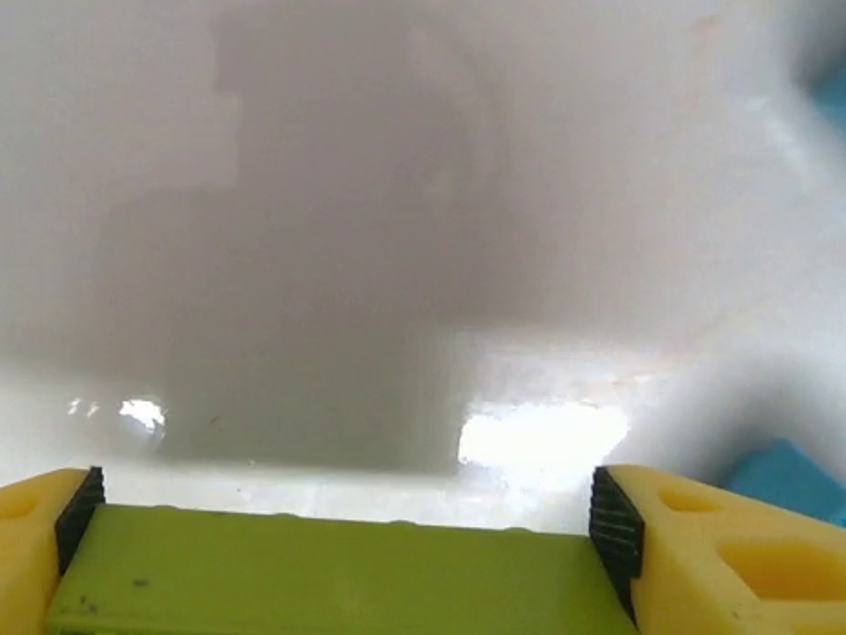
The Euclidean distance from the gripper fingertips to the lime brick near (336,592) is 0.02 meters.
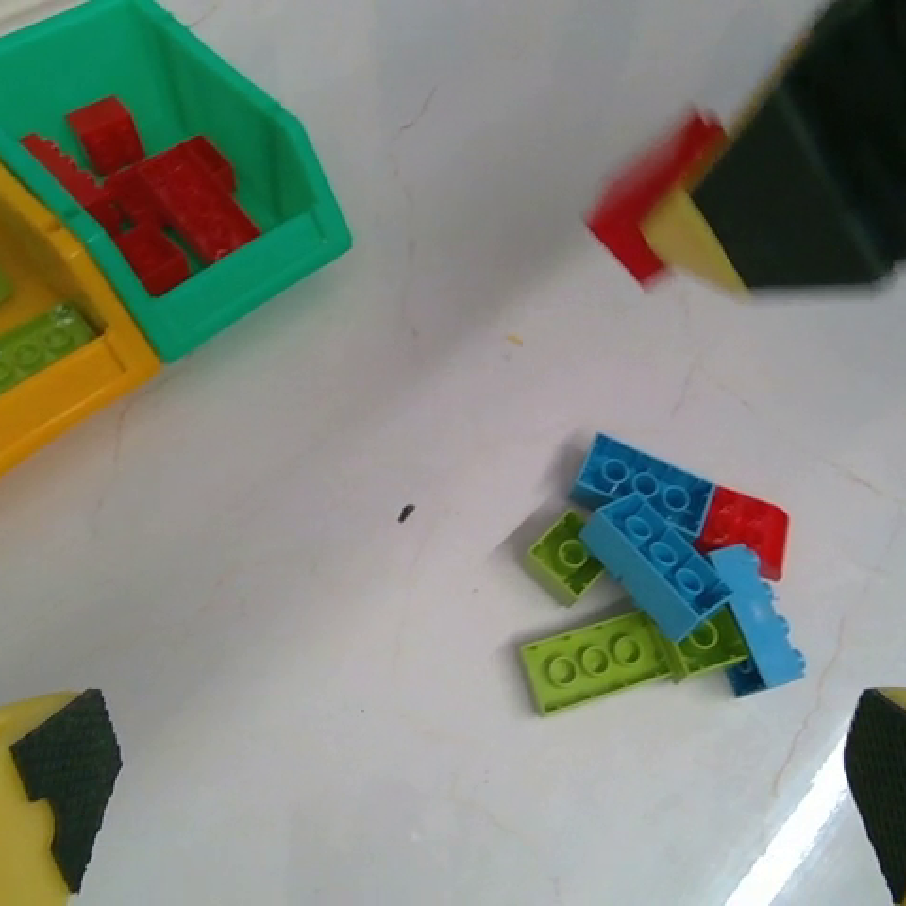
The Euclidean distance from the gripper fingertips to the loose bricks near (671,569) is 0.26 meters.
